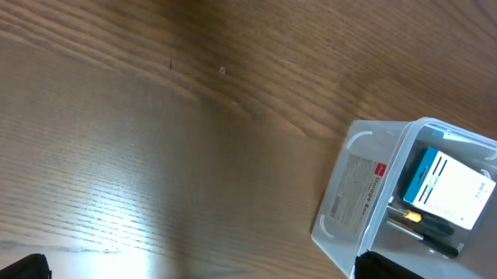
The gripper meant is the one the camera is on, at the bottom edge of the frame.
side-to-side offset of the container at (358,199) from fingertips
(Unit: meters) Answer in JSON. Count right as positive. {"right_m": 0.151}
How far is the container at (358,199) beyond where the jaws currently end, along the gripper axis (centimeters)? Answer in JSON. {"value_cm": 19.1}
